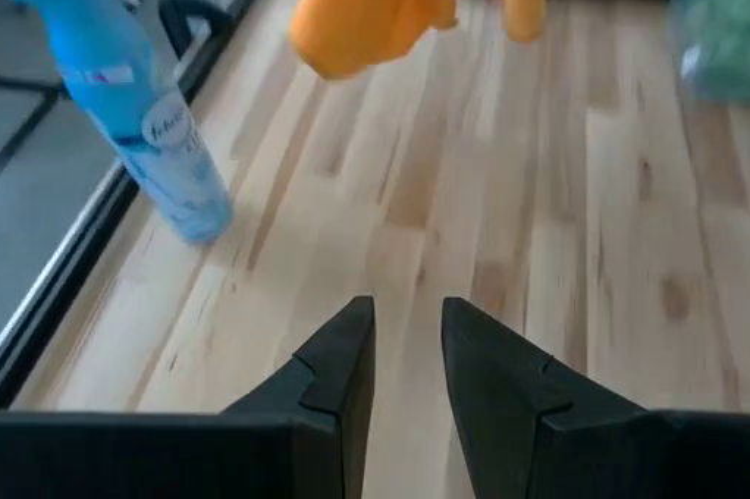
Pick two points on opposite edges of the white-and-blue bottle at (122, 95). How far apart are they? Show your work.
True span ≈ 5.1 cm
Opposite edges: (91, 116), (161, 70)
Span in pixels = √((161 - 91)² + (116 - 70)²) = 84 px
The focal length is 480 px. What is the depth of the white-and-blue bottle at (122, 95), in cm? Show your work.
Distance from the camera = focal length · true span / span in pixels = 480 · 5.1 / 84 = 29.1 cm
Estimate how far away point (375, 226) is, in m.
0.416
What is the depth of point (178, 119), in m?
0.322
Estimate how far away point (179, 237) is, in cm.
41.6
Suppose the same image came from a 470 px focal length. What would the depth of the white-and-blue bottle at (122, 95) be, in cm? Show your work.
Distance from the camera = focal length · true span / span in pixels = 470 · 5.1 / 84 = 28.5 cm
